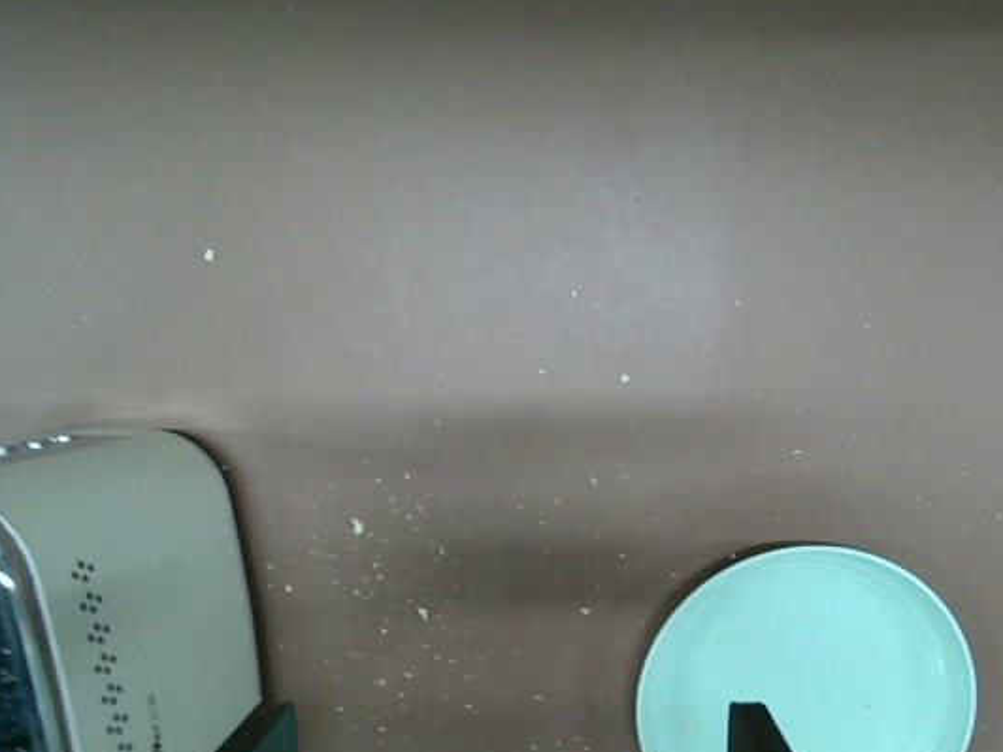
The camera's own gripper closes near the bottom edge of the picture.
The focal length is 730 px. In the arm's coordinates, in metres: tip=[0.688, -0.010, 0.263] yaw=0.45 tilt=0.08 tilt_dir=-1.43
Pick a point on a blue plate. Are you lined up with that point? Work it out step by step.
Blue plate: pixel (832, 636)
Going straight down, the gripper lands at: (554, 471)
Gap right in the picture ≈ 0.167 m
Gap up in the picture ≈ -0.103 m
Picture right, in the arm's axes = (cos(yaw), sin(yaw)) = (cos(0.45), sin(0.45)) = (0.900, 0.435)
Picture up, in the arm's axes = (-sin(yaw), cos(yaw)) = (-0.435, 0.900)
Move = gap right × picture right + gap up × picture up = 0.167 × (0.900, 0.435) + (-0.103) × (-0.435, 0.900) = (0.195, -0.020) m
New position = tip + move = (0.688, -0.010) + (0.195, -0.020) = (0.883, -0.030) m
Length of the move = √(0.195² + (-0.020)²) = 0.196 m
Lined up (within 0.02 m)? 0.196 ≥ 0.02, so no
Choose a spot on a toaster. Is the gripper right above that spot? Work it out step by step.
Toaster: pixel (104, 645)
Going straight down, the gripper lands at: (554, 471)
Gap right in the picture ≈ -0.181 m
Gap up in the picture ≈ -0.040 m
Picture right, in the arm's axes = (cos(yaw), sin(yaw)) = (cos(0.45), sin(0.45)) = (0.900, 0.435)
Picture up, in the arm's axes = (-sin(yaw), cos(yaw)) = (-0.435, 0.900)
Move = gap right × picture right + gap up × picture up = -0.181 × (0.900, 0.435) + (-0.040) × (-0.435, 0.900) = (-0.145, -0.115) m
New position = tip + move = (0.688, -0.010) + (-0.145, -0.115) = (0.543, -0.125) m
Length of the move = √((-0.145)² + (-0.115)²) = 0.185 m
Lined up (within 0.02 m)? 0.185 ≥ 0.02, so no
